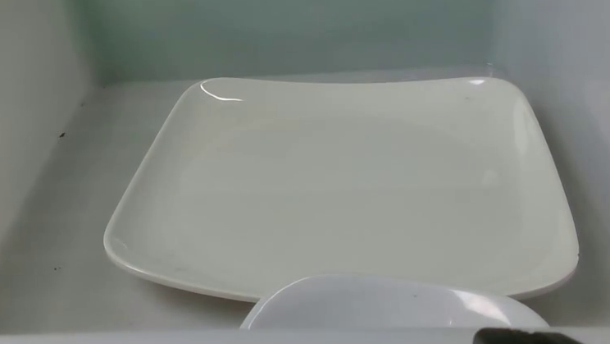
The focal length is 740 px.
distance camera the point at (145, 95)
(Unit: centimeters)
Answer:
59.2 cm
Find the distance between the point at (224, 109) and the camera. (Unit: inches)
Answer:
22.0 in
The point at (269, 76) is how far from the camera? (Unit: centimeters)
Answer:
61.8 cm
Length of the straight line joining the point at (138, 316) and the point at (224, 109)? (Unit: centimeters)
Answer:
22.9 cm
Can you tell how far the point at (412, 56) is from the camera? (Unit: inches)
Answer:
24.1 in
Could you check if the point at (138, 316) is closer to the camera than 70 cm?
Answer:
Yep
